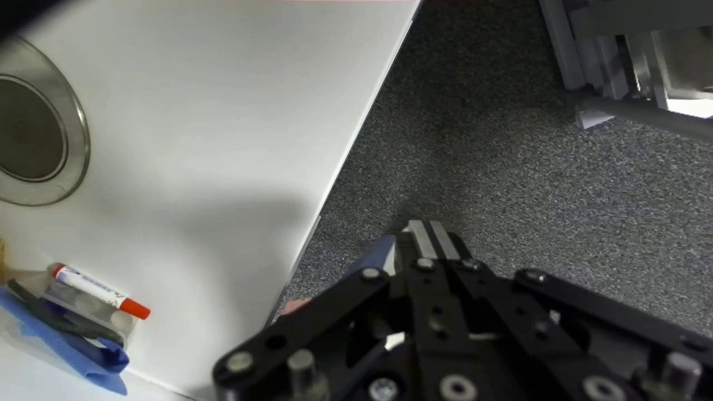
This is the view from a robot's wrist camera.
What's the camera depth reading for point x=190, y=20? 43 cm
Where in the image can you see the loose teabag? not visible
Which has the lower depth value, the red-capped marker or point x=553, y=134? the red-capped marker
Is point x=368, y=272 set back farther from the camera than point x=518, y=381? yes
